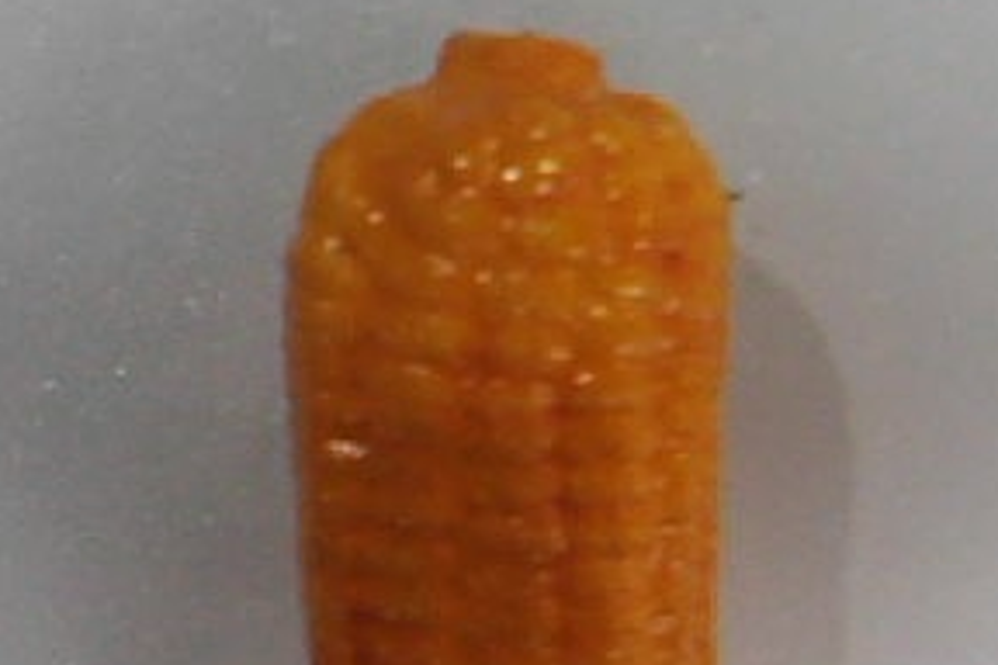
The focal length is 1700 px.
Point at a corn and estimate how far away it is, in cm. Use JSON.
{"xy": [514, 251], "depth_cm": 15.9}
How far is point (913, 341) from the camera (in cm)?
19.9
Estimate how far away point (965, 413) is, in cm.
19.8
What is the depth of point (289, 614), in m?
0.204
